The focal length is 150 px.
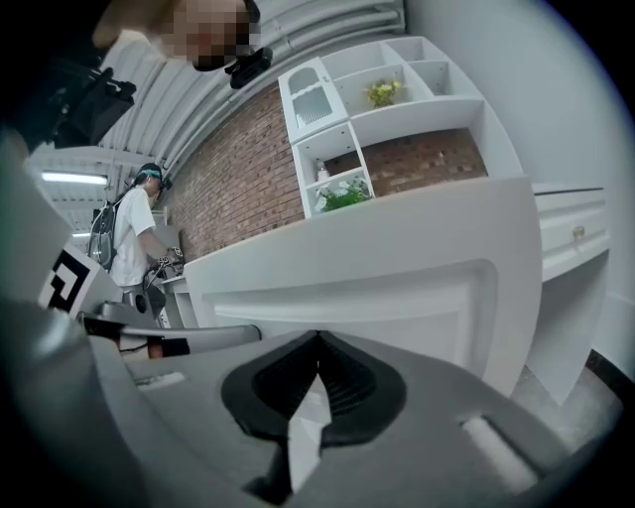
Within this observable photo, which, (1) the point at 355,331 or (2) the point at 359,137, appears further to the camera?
(2) the point at 359,137

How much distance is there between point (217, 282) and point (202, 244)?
183.4cm

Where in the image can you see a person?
(128, 239)

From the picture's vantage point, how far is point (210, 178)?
1357mm

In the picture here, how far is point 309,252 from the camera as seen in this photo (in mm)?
97

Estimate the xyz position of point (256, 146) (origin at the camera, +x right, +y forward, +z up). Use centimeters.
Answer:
(-54.7, 109.7, 95.8)

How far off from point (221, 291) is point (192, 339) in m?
0.064

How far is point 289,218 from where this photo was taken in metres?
1.035

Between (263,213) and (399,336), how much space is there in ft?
3.940

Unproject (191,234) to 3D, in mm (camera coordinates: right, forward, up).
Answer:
(-1615, 1574, 261)

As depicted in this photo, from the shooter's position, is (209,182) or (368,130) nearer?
(368,130)

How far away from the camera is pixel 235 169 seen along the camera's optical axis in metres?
1.201

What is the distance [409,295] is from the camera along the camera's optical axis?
0.081 meters

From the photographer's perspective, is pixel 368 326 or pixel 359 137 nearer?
pixel 368 326

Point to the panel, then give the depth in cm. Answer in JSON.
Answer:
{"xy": [398, 287], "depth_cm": 8.3}

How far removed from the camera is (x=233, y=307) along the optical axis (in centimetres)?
13.2

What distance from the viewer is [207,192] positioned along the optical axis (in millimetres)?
1386

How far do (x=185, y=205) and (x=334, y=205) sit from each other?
230.1 cm

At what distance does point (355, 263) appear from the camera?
8.8 centimetres
